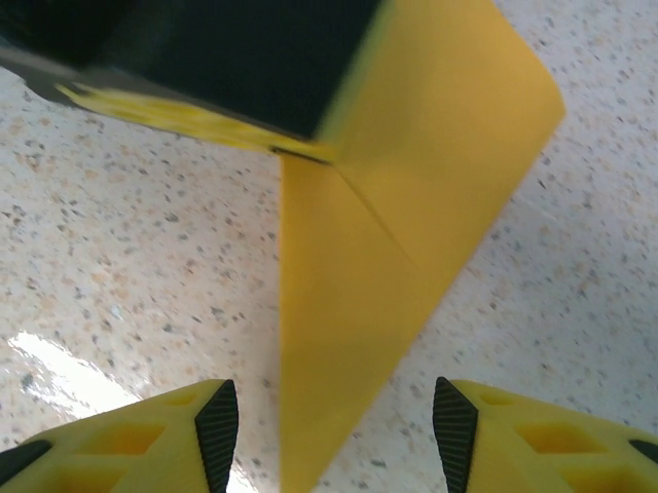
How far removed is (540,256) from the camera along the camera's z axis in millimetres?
160

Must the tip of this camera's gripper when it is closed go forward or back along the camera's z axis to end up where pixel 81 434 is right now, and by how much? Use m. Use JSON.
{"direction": "back", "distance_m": 0.028}

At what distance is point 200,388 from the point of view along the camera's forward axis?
8.3 centimetres

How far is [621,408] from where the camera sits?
155 millimetres

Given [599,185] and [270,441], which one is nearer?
[270,441]

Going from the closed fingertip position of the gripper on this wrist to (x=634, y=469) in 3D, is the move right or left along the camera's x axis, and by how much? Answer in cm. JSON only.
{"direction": "right", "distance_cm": 4.1}

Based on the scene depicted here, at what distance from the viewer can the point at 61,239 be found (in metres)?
0.142

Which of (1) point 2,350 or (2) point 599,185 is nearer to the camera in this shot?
(1) point 2,350

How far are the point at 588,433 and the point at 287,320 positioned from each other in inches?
3.76

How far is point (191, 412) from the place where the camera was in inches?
2.87

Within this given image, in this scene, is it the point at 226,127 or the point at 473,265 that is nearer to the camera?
the point at 226,127

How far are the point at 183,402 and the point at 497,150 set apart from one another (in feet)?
0.467

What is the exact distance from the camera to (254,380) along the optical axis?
14.3 cm

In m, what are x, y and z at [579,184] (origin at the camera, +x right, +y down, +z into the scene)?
(0.103, -0.028, 0.165)

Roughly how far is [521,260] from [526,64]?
8.2 centimetres

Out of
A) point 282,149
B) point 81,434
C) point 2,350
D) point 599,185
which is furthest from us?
point 599,185

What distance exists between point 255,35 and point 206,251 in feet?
0.328

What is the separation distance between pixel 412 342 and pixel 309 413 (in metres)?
0.045

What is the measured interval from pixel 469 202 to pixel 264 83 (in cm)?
11.2

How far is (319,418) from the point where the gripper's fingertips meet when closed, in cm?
5.4

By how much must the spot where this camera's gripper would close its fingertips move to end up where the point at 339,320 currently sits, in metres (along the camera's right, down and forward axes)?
(0.002, -0.011, 0.043)

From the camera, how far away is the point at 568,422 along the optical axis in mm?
68

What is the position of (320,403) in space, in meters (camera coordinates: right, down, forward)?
(-0.004, 0.054, 0.141)

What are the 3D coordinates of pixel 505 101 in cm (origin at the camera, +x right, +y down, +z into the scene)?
(7.0, -6.0, 16.1)

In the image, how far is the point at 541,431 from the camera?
0.230ft

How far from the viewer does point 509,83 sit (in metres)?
0.162

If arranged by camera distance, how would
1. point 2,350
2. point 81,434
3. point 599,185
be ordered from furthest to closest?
1. point 599,185
2. point 2,350
3. point 81,434
